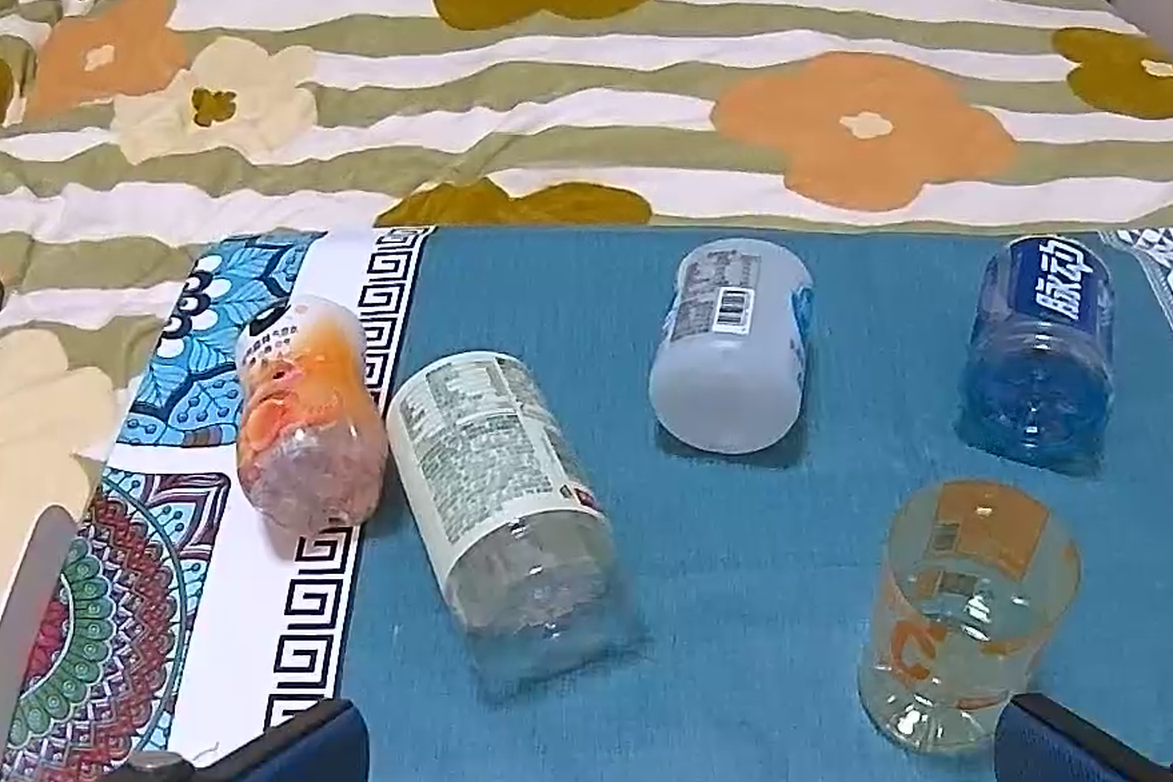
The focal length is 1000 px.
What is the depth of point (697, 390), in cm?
37.7
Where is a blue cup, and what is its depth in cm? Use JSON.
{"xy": [1040, 355], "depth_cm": 37.1}
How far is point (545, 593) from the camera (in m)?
0.323
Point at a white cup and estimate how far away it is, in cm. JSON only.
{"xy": [735, 364], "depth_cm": 36.8}
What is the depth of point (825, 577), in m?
0.371
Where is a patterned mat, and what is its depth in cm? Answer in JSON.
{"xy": [168, 570], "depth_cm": 36.1}
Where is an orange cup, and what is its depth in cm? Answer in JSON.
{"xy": [300, 421], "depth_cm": 33.8}
